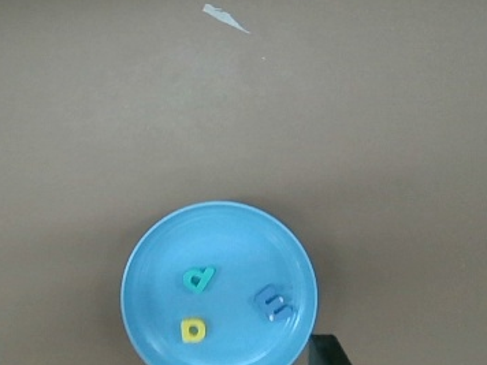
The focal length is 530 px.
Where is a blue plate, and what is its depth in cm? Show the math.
Position in the image: (218, 298)
Endpoints: (121, 298), (316, 298)
Apparent size = 316 - 121 = 195 px
Real size ≈ 19.6 cm
Distance = focal length * real size / apparent size = 530 * 19.6 / 195 = 53.3 cm
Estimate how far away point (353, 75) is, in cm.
55.0
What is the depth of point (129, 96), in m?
0.56
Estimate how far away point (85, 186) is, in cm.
55.8
